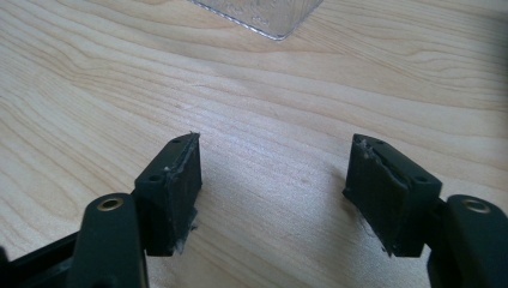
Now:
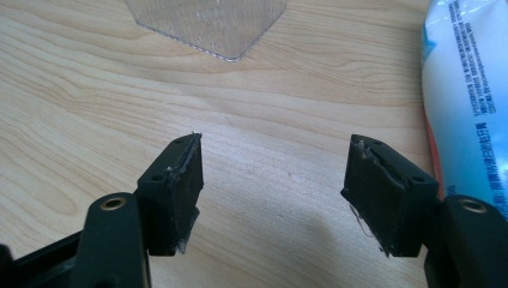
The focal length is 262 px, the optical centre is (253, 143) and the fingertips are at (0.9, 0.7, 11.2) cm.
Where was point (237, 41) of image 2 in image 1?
[285, 16]
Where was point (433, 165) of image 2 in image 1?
out of view
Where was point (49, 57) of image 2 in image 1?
[54, 18]
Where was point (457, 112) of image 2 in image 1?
out of view
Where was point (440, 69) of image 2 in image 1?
out of view
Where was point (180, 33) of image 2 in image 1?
[214, 1]
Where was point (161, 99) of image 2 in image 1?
[189, 78]
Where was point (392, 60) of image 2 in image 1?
[473, 53]
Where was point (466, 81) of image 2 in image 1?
out of view
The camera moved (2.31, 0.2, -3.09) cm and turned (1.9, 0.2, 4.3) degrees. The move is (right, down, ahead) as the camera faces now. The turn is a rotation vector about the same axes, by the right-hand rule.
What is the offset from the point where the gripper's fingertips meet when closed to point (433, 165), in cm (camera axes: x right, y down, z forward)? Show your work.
Same point in image 1: out of view, so can't triangulate
Depth by eye ~ 12.8 cm
Right of the camera = (x - centre x) * depth / focal length = (433 - 253) * 12.8 / 262 = 8.8 cm
Down from the camera = (y - centre y) * depth / focal length = (165 - 143) * 12.8 / 262 = 1.1 cm
From the fingertips = (right, down, depth) - fingertips = (8.8, 1.1, 12.8) - (0.9, 0.7, 11.2) = (7.9, 0.4, 1.6) cm
Between the fingers? no
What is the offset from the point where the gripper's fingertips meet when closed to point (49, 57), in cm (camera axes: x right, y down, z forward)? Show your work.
Same point in image 1: (54, 18)
Lens distortion: small
Without the rotation = (54, 18) rotated by (-1.9, -0.2, -4.3) degrees = (47, 43)
Parallax in y = 43 - 57 = -14 px
Pixels from centre = 43 - 143 = -100 px
Depth = (focal length * move down - pixels from centre * move ahead) / parallax = (262 * 0.2 - (-100) * (-3.09)) / (-14) = (52.4 - 309) / (-14) = -256.6 / (-14) = 18.3 cm
Right of the camera ~ -14.4 cm
Down from the camera ~ -6.2 cm
From the fingertips = (right, down, depth) - fingertips = (-14.4, -6.2, 18.3) - (0.9, 0.7, 11.2) = (-15.3, -6.9, 7.1) cm
Between the fingers? no
